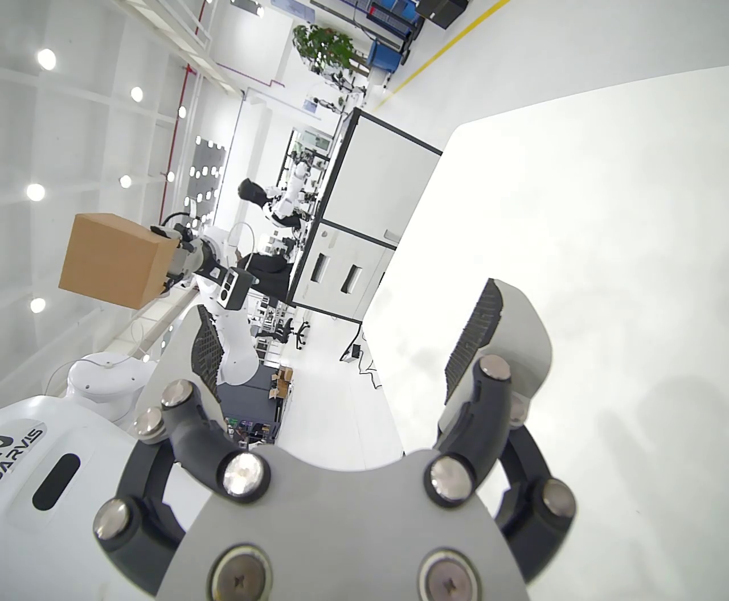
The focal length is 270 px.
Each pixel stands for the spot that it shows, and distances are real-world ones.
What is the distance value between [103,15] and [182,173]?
2.702m

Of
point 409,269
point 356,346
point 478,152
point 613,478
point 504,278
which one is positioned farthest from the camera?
point 356,346

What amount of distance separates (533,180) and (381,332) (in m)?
0.446

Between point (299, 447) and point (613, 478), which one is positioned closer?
point (613, 478)

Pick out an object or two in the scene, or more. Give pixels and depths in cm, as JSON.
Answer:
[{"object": "black-framed cabinet", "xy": [353, 228], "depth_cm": 102.8}, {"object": "carton", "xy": [114, 259], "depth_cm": 27.7}]

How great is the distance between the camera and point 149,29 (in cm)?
341.2

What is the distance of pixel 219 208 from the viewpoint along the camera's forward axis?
5697mm

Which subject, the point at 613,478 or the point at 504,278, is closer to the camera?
the point at 613,478

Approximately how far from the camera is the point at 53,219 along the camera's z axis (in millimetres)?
3183

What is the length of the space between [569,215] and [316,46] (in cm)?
580.9

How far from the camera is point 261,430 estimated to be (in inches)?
170.54

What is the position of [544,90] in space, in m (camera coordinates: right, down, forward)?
(1.005, -1.021, 1.317)

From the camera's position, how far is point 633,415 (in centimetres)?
20.0

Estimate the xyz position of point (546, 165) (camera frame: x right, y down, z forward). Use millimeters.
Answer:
(274, -172, 365)

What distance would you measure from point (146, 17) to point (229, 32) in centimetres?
181.6

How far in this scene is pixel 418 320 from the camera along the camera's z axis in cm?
55.4

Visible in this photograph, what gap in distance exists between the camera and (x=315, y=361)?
3.744 metres

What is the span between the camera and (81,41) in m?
2.643
